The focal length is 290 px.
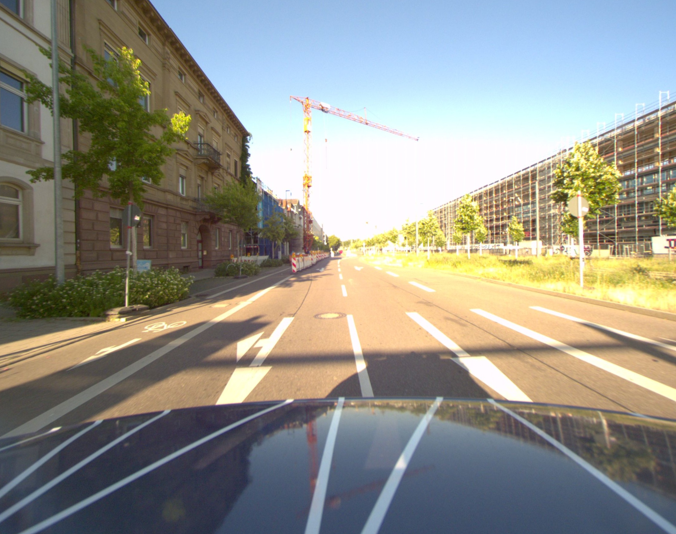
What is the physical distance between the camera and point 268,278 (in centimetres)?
1904

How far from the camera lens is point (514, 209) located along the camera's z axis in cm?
7768

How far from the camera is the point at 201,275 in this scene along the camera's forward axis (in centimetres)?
1952

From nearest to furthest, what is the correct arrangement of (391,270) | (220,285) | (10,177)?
(10,177) < (220,285) < (391,270)

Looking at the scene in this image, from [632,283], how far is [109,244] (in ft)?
68.7

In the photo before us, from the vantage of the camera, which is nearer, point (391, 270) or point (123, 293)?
point (123, 293)

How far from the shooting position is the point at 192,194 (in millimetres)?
20658

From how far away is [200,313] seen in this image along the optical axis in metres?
8.68

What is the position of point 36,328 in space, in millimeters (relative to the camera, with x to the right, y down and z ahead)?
(-6805, 1367, 6721)

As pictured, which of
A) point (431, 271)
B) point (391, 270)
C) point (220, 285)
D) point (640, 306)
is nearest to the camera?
point (640, 306)

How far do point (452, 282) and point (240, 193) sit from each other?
13793 mm

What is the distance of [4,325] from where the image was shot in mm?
6850

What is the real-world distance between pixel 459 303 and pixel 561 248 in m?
58.0

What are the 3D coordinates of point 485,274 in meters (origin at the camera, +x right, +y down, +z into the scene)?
(7.20, 0.31, 14.11)

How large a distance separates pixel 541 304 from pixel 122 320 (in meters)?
10.8

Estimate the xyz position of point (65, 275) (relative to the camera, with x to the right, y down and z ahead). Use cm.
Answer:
(-1039, 29, 1124)

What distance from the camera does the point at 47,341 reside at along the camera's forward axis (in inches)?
233

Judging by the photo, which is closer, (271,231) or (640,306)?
(640,306)

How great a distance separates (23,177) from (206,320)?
6.65 metres

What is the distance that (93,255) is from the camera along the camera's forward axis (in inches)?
488

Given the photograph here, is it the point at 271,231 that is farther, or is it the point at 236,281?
the point at 271,231

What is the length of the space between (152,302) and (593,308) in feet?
38.1

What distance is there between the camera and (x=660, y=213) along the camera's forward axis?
67.4 feet
